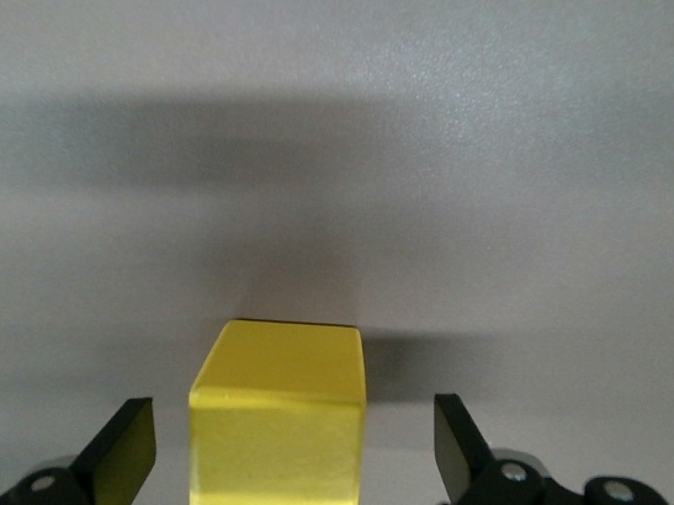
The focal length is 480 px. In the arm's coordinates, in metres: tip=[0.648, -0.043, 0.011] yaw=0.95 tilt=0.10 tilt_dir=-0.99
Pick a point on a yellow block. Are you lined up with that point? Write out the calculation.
Yellow block: at (280, 420)
Going straight down, the gripper lands at: (294, 404)
Gap right in the picture ≈ 0.000 m
Gap up in the picture ≈ 0.014 m, after correcting for the viewing angle (in raw pixels, the point is below the landing spot)
Picture right, in the arm's axes = (cos(yaw), sin(yaw)) = (cos(0.95), sin(0.95)) = (0.582, 0.813)
Picture up, in the arm's axes = (-sin(yaw), cos(yaw)) = (-0.813, 0.582)
Move = gap right × picture right + gap up × picture up = 0.000 × (0.582, 0.813) + 0.014 × (-0.813, 0.582) = (-0.011, 0.008) m
Target = tip + move = (0.648, -0.043) + (-0.011, 0.008) = (0.637, -0.035) m
Length of the move = √((-0.011)² + 0.008²) = 0.014 m
Lined up (within 0.02 m)? 0.014 < 0.02, so yes
